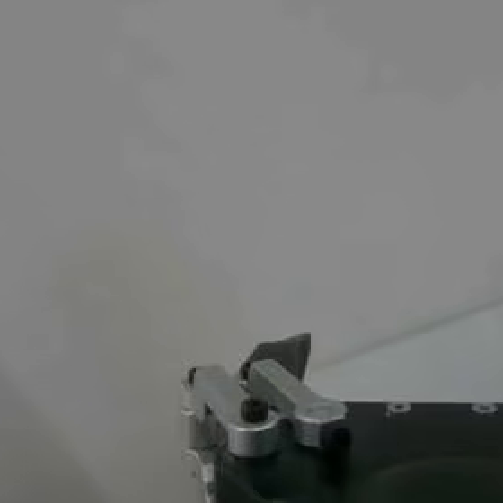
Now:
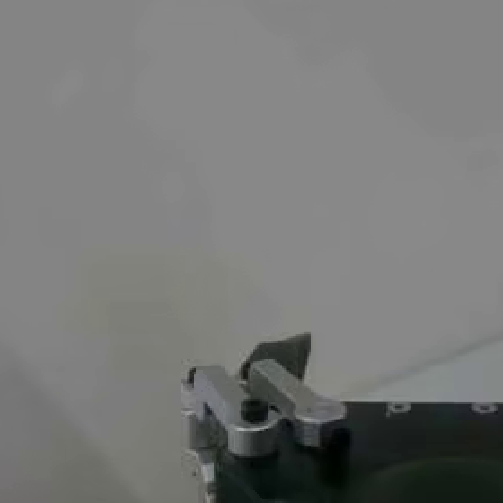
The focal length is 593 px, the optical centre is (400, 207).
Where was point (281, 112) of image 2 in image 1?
[245, 76]
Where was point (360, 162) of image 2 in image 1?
[325, 132]
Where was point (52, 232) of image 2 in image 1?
[0, 190]
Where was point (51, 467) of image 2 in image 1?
out of view
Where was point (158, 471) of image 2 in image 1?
[106, 442]
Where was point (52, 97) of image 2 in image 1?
[4, 48]
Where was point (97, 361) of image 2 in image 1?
[45, 327]
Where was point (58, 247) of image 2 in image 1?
[6, 205]
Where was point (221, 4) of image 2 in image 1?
out of view
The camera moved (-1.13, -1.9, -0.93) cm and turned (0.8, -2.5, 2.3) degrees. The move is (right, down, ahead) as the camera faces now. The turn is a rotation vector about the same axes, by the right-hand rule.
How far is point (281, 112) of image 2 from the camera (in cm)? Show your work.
In image 1: (245, 76)
Lens distortion: small
Corrected for the turn = (245, 76) rotated by (-0.8, 2.5, -2.3) degrees = (268, 92)
Disparity in y = 92 - 112 = -20 px
Pixels from centre = 92 - 207 = -115 px
Depth = (focal length * move down - pixels from centre * move ahead) / disparity = (593 * (-1.9) - (-115) * (-0.93)) / (-20) = (-1126.7 - 106.95) / (-20) = -1233.65 / (-20) = 61.7 cm
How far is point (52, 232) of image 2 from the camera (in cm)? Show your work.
In image 1: (0, 190)
Lens distortion: small
Corrected for the turn = (0, 190) rotated by (-0.8, 2.5, -2.3) degrees = (36, 214)
Disparity in y = 214 - 232 = -18 px
Pixels from centre = 214 - 207 = 7 px
Depth = (focal length * move down - pixels from centre * move ahead) / disparity = (593 * (-1.9) - 7 * (-0.93)) / (-18) = (-1126.7 - (-6.51)) / (-18) = -1120.19 / (-18) = 62.2 cm
